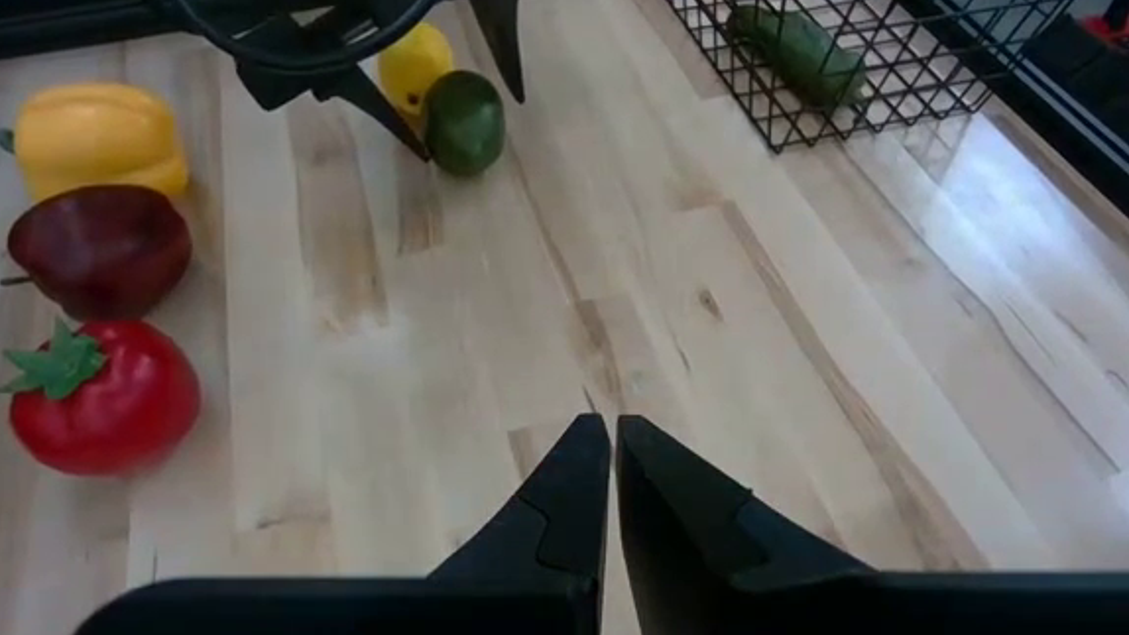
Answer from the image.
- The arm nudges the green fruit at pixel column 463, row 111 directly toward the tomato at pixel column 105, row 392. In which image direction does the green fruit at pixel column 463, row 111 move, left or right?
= left
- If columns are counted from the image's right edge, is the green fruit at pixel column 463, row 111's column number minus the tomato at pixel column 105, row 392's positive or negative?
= negative
